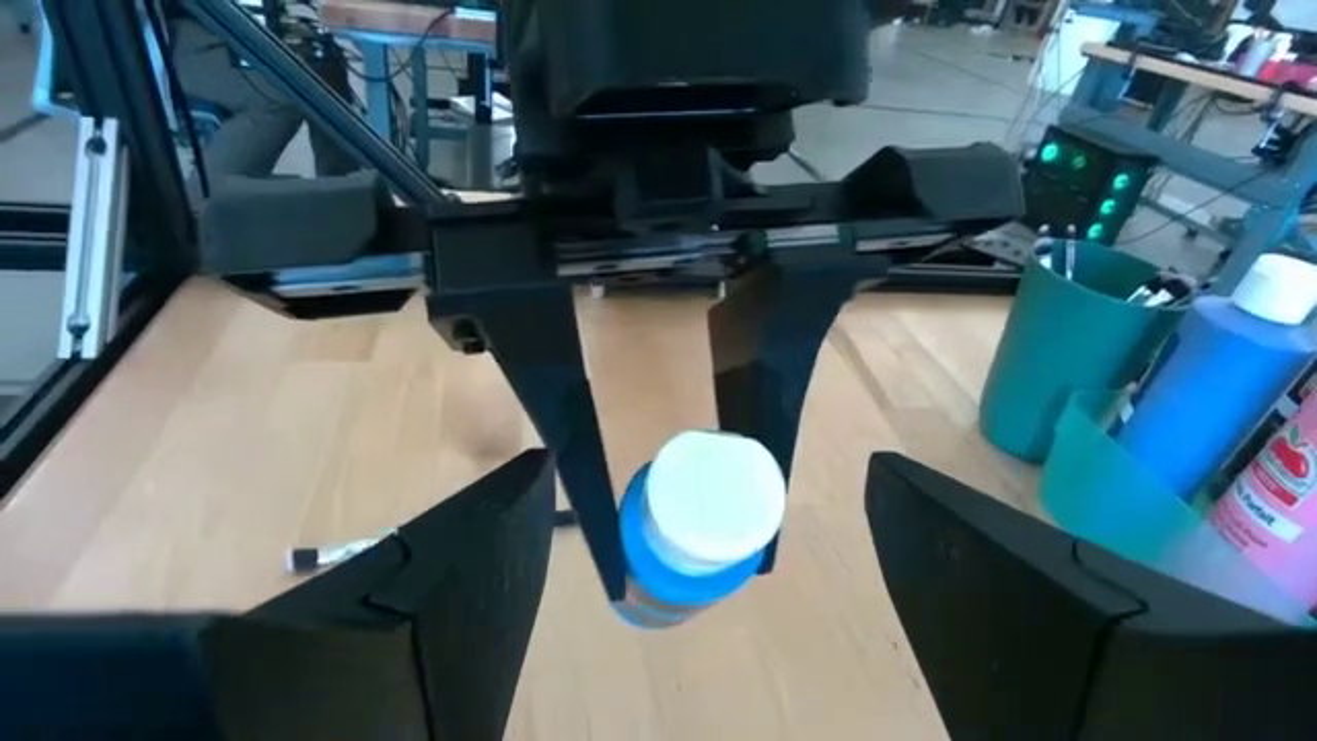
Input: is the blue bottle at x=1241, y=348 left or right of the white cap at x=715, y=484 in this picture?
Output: Right
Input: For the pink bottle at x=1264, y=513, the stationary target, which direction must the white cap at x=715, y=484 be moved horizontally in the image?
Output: Right
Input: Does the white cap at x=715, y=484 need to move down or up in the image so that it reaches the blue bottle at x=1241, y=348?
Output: Up
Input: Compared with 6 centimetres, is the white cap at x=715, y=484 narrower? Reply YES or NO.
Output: YES
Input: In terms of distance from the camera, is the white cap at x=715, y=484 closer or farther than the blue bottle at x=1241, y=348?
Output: Closer
